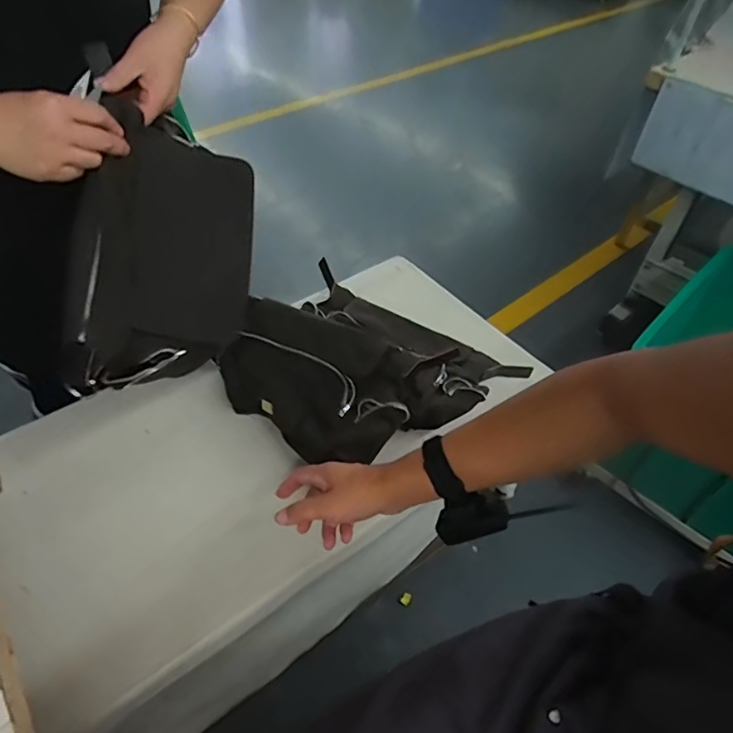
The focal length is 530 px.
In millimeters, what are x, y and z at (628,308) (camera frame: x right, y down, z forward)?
(878, -193, 1767)

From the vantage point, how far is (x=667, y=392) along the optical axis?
355 mm

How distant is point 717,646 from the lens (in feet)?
0.969

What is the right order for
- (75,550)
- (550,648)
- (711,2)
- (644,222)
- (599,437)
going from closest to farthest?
(599,437) → (550,648) → (75,550) → (711,2) → (644,222)

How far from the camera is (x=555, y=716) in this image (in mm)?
430

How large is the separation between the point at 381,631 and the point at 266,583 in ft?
1.904

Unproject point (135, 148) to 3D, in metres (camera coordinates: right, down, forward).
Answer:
(-0.250, -0.236, 0.573)

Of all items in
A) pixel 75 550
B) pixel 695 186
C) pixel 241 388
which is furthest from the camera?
pixel 695 186

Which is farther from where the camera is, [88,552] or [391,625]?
[391,625]

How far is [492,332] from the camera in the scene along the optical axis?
0.960 meters

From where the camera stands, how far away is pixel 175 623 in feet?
2.153

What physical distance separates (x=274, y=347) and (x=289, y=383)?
0.061 metres

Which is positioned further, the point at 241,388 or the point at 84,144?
the point at 241,388

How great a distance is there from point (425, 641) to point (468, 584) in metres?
0.170

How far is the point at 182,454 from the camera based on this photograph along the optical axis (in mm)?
772

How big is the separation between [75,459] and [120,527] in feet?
0.434

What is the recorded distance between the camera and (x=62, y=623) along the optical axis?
61.2 centimetres

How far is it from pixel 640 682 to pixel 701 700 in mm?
91

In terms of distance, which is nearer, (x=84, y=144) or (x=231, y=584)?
(x=84, y=144)

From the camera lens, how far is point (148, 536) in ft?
2.315

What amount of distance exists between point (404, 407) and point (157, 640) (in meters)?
0.415

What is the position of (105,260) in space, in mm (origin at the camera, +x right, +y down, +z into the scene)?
(-274, -111, 555)

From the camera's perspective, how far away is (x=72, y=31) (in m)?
0.563
